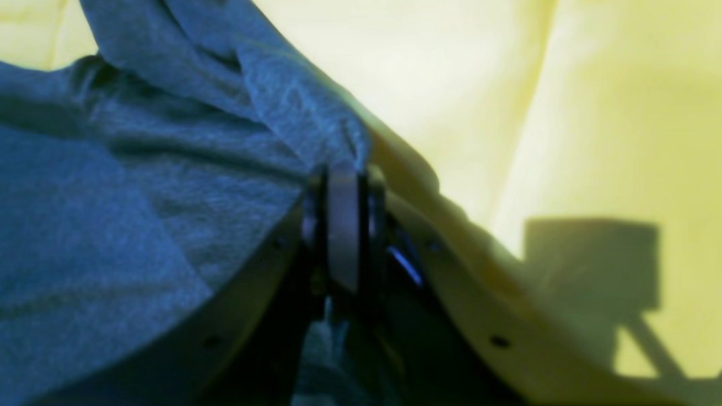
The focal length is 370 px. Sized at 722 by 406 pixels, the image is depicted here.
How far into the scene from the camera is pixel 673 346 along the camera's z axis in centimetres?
13.0

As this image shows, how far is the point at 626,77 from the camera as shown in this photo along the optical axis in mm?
136

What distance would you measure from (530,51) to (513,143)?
0.120 ft

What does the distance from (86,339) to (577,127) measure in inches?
8.82

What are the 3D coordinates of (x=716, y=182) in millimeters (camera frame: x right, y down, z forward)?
(121, -7, 128)

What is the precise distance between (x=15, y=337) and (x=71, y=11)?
174mm

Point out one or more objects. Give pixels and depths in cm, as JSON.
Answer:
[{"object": "T-shirt", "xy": [87, 218], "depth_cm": 16.7}, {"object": "tablecloth", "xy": [593, 96], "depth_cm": 13.8}]

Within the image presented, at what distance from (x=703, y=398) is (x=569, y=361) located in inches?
4.69

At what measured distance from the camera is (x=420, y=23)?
0.154 metres

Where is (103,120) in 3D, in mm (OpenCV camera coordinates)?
(-118, -38, 166)

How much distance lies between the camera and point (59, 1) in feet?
0.663

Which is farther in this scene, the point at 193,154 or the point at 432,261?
the point at 193,154

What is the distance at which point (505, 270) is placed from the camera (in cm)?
14.2

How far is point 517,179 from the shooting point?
0.466 ft

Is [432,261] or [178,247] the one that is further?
[178,247]

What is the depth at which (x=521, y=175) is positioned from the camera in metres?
0.142

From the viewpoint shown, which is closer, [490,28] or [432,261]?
[432,261]

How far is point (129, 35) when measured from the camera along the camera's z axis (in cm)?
16.3
